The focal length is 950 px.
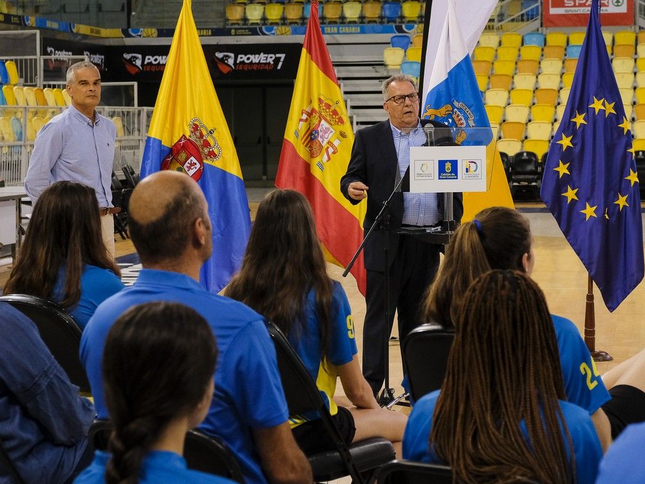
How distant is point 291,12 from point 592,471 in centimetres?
1876

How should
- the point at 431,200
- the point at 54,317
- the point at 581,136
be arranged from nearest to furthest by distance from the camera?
the point at 54,317 < the point at 431,200 < the point at 581,136

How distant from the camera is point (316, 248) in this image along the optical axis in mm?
2781

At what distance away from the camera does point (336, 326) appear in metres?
2.73

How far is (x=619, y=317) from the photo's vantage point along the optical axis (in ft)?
22.0

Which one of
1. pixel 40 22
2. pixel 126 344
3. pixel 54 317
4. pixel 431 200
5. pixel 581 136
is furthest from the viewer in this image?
pixel 40 22

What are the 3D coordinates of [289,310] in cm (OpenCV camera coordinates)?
(-9, 19, 269)

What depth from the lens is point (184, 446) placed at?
1964mm

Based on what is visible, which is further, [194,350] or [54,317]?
[54,317]

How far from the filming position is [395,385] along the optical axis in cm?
499

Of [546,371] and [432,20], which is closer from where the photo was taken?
[546,371]

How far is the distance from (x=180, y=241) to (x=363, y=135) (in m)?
2.78

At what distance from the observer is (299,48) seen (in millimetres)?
18150

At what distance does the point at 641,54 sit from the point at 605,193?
42.6ft

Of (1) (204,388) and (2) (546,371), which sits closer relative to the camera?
(1) (204,388)

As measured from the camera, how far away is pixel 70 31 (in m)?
18.3

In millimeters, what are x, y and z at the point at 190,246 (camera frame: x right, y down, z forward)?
(-291, 9, 2103)

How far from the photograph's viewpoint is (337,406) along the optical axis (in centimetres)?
287

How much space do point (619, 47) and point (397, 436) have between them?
1567 cm

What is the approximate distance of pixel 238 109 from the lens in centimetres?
2095

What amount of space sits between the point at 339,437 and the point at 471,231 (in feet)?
2.21

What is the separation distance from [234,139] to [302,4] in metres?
3.45

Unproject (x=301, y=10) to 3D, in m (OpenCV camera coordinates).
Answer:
(-0.44, -4.77, 19.62)
